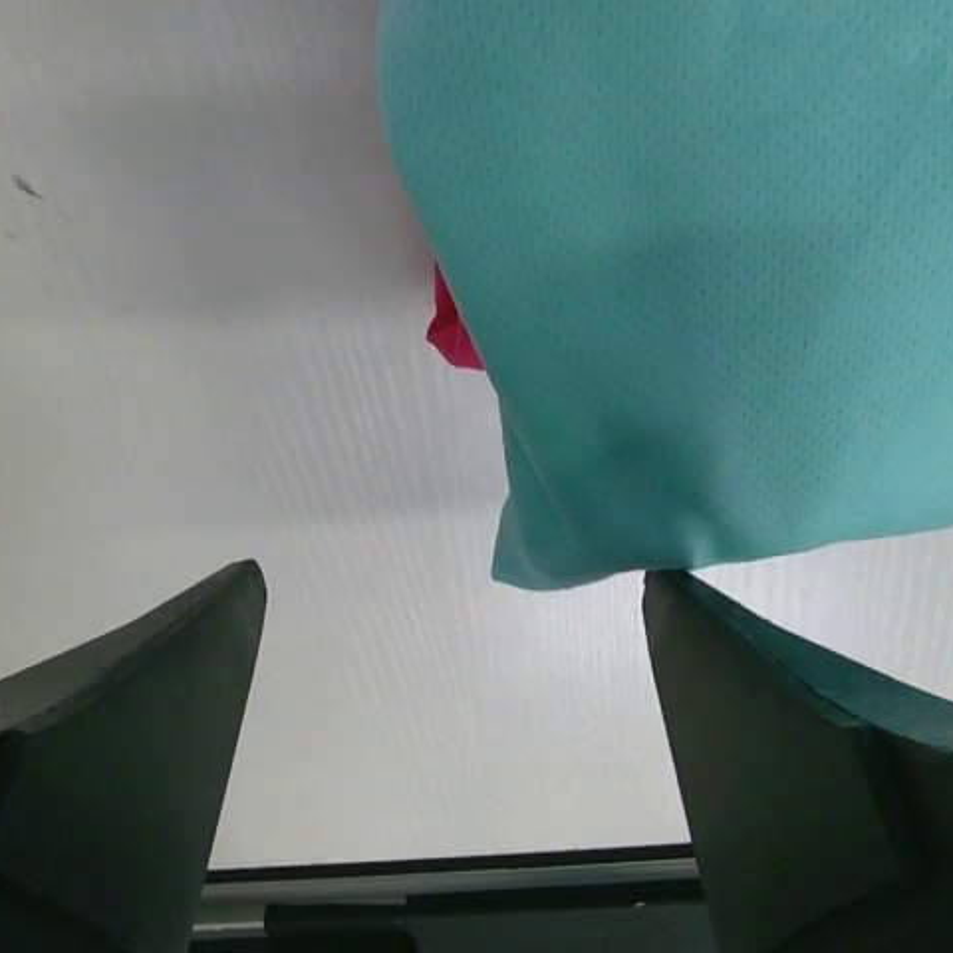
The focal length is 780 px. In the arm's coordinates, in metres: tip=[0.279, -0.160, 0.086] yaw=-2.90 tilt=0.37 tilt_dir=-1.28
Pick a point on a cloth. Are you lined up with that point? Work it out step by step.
Cloth: pixel (761, 249)
Going straight down, the gripper lands at: (459, 416)
Offset right in the picture ≈ 0.040 m
Offset up in the picture ≈ 0.066 m
Picture right, in the arm's axes = (cos(yaw), sin(yaw)) = (cos(-2.90), sin(-2.90)) = (-0.971, -0.239)
Picture up, in the arm's axes = (-sin(yaw), cos(yaw)) = (0.239, -0.971)
Move = offset right × picture right + offset up × picture up = 0.040 × (-0.971, -0.239) + 0.066 × (0.239, -0.971) = (-0.023, -0.074) m
Target = tip + move = (0.279, -0.160) + (-0.023, -0.074) = (0.256, -0.234) m
Distance to move = √((-0.023)² + (-0.074)²) = 0.077 m
Lined up (within 0.02 m)? 0.077 ≥ 0.02, so no
